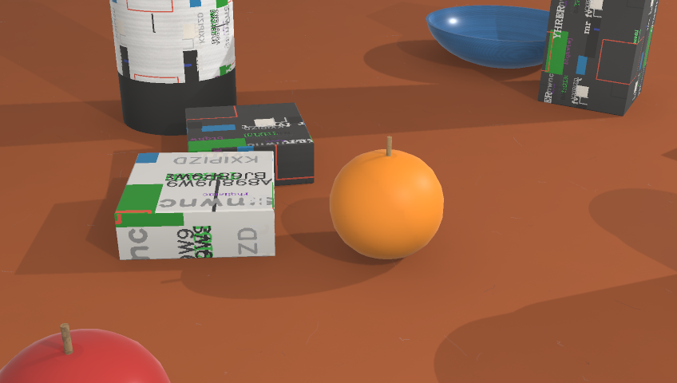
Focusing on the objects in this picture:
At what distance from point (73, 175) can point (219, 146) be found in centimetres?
10.4

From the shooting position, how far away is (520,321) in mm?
355

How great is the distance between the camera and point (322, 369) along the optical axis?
12.67 inches

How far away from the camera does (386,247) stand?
0.381m

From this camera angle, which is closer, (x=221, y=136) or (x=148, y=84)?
(x=221, y=136)

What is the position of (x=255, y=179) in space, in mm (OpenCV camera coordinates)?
(-46, -6, 424)

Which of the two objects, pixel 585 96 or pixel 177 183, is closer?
pixel 177 183

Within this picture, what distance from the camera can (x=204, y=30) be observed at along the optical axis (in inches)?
21.12

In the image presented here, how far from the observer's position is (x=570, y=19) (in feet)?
1.986

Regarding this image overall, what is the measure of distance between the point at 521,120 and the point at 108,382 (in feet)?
1.448

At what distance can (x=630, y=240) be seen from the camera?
1.402 ft

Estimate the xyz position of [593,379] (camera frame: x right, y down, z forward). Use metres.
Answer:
(0.107, 0.079, 0.319)

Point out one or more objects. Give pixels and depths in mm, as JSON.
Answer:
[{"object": "box", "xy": [256, 136], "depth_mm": 484}]

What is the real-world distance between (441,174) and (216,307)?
0.202 metres

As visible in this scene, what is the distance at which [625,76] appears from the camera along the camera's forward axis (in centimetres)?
60.0

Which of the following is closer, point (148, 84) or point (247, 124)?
point (247, 124)

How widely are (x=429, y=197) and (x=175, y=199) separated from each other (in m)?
0.133

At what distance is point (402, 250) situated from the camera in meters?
0.385
